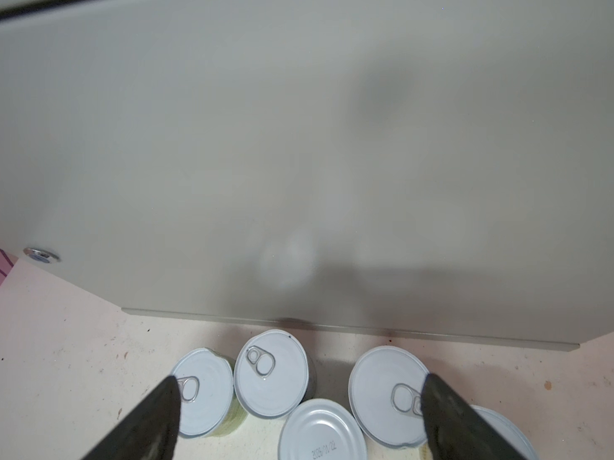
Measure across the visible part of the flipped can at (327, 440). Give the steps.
Real size: about 7.3 cm
Edges: (279, 440), (365, 440)
Size in the image = 365 - 279 = 86 px
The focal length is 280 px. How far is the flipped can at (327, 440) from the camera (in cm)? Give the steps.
Distance = focal length * real size / size in the image = 280 * 7.3 / 86 = 23.8 cm
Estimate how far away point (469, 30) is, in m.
0.073
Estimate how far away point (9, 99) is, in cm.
11.2
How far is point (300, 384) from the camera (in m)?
0.265
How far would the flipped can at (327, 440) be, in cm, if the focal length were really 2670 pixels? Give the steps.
Distance = focal length * real size / size in the image = 2670 * 7.3 / 86 = 226.6 cm
